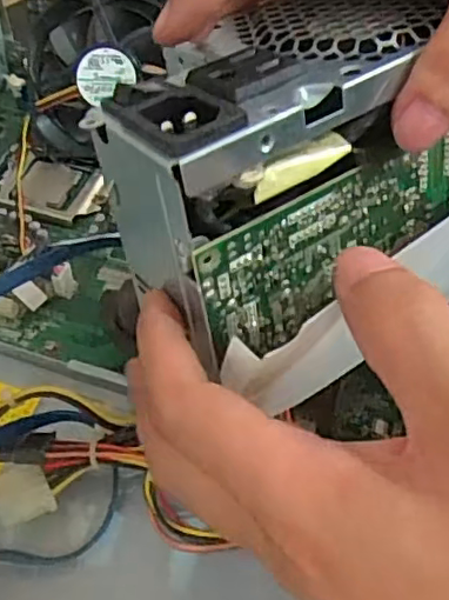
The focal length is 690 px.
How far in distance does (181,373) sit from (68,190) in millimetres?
241

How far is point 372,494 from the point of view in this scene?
153 mm

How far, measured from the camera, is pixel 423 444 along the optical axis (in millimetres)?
149

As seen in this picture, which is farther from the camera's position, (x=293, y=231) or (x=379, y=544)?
(x=293, y=231)

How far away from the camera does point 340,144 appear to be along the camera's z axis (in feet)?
0.65

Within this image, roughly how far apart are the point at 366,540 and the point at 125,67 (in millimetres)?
310

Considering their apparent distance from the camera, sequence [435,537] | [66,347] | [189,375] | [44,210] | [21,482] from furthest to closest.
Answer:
[44,210] > [66,347] > [21,482] > [189,375] > [435,537]

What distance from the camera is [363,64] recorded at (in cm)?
19.5

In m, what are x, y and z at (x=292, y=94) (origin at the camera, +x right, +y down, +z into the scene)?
(0.019, -0.056, 0.186)

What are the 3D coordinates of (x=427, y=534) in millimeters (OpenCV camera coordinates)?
(40, 46, 144)

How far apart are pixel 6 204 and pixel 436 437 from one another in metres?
0.30

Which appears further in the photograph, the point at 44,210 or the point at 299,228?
the point at 44,210

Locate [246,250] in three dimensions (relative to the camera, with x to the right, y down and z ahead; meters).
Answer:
(0.006, -0.014, 0.197)

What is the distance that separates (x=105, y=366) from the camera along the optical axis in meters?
0.33

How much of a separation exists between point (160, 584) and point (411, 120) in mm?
198

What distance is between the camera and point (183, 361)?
18.6 cm

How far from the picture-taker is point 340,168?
203mm

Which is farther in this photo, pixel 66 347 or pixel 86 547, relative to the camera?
pixel 66 347

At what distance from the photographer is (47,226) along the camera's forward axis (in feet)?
1.26

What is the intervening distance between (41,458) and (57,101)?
207 mm

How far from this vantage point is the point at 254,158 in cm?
18.1

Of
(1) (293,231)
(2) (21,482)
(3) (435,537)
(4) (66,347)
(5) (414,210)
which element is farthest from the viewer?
(4) (66,347)

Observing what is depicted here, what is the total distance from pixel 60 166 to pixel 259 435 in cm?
28.3
